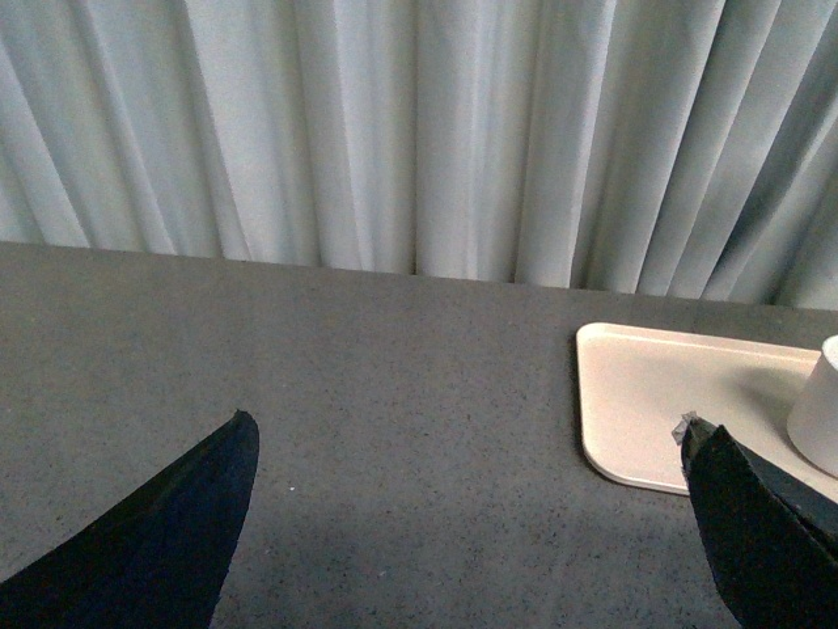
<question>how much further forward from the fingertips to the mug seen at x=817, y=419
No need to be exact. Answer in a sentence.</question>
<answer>In the gripper's forward direction, the gap from the tips to the mug seen at x=817, y=419 measures 9 in.</answer>
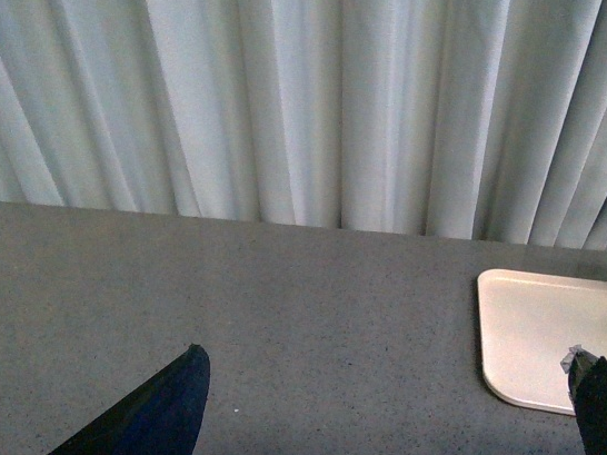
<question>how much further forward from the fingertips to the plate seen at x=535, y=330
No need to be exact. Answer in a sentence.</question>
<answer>In the gripper's forward direction, the gap from the tips to the plate seen at x=535, y=330 measures 12 in.</answer>
